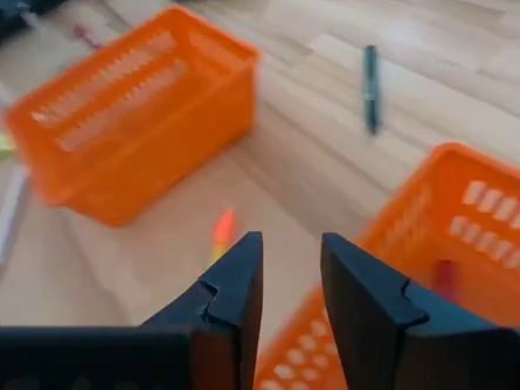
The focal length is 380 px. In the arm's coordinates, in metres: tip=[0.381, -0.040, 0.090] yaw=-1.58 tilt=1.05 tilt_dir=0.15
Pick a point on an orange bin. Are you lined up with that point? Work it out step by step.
Orange bin: at (141, 111)
Spot straight below the gripper: (318, 300)
Error right in the picture ~ -0.134 m
Error up in the picture ~ 0.184 m
Picture right, in the arm's axes = (cos(yaw), sin(yaw)) = (cos(-1.58), sin(-1.58)) = (-0.009, -1.000)
Picture up, in the arm's axes = (-sin(yaw), cos(yaw)) = (1.000, -0.009)
Move = error right * picture right + error up * picture up = -0.134 * (-0.009, -1.000) + 0.184 * (1.000, -0.009) = (0.185, 0.132) m
New position = tip + move = (0.381, -0.040) + (0.185, 0.132) = (0.566, 0.092) m
Distance to move = sqrt(0.185**2 + 0.132**2) = 0.227 m
Lined up (within 0.02 m)? 0.227 >= 0.02, so no
